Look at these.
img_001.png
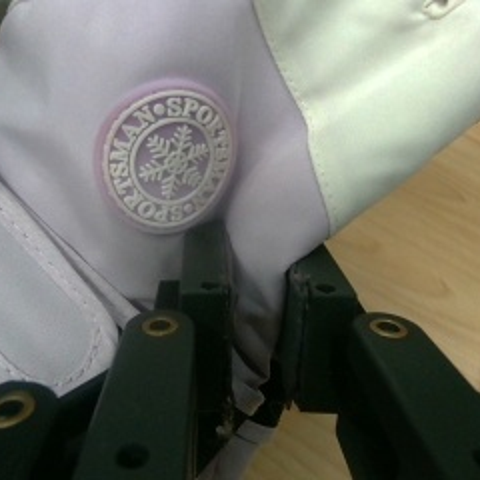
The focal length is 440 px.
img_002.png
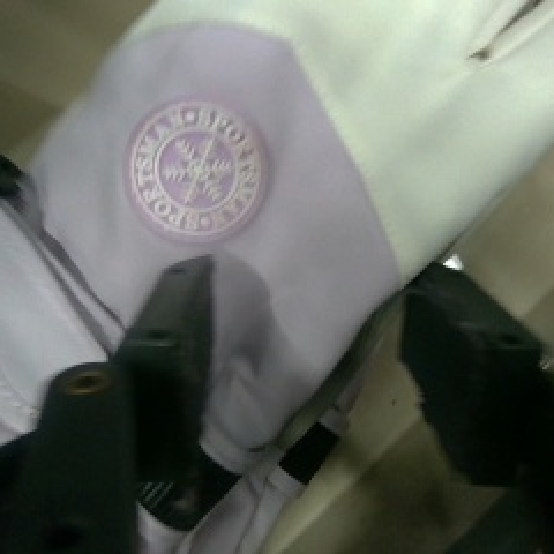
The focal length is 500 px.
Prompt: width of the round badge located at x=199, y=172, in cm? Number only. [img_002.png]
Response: 3

